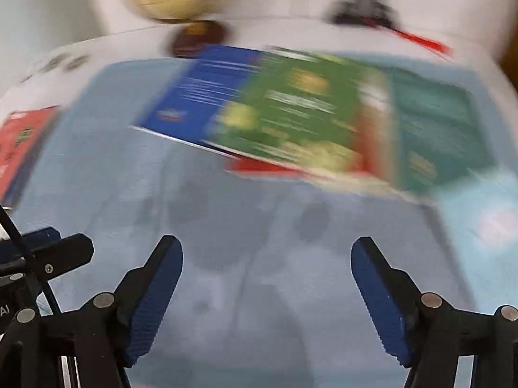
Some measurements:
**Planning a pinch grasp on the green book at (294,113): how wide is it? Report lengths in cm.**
16.7

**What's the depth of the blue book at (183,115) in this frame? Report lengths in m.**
0.406

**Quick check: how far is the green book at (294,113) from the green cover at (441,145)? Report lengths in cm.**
20.6

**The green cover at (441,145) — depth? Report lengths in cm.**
34.1

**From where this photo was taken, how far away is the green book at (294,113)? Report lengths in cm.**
37.6

